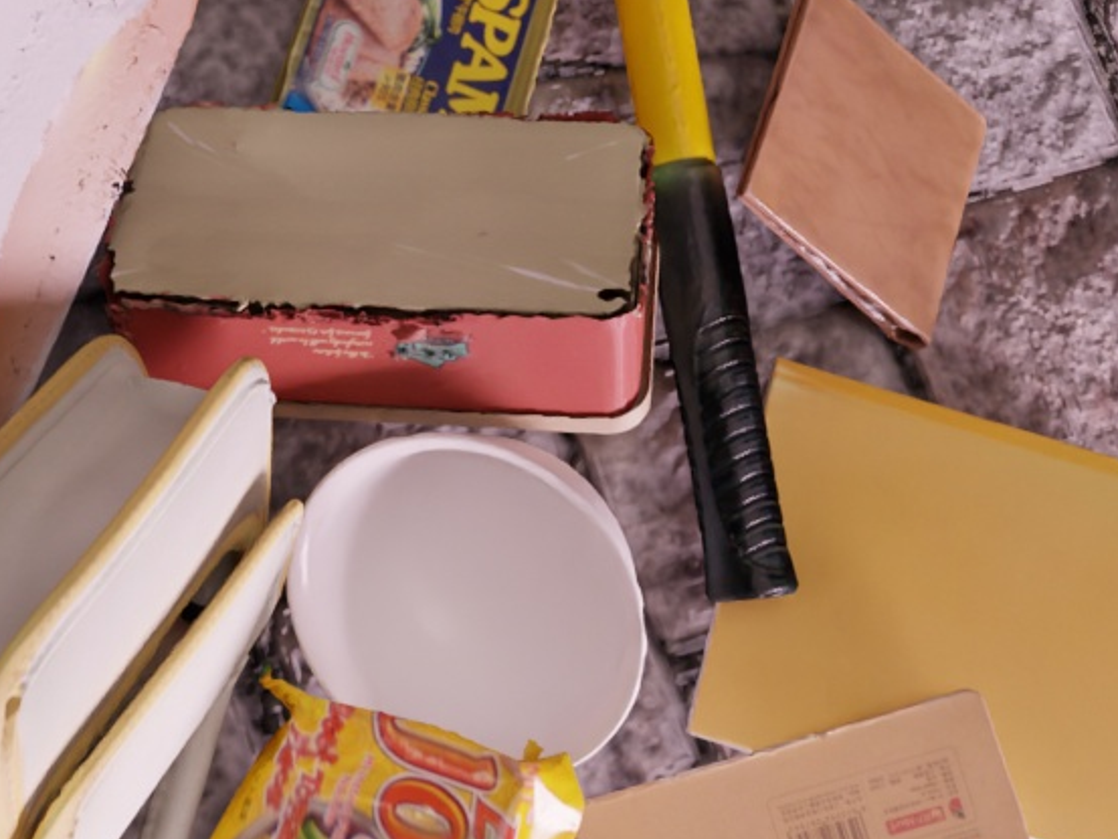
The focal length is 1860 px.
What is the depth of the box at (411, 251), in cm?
58.4
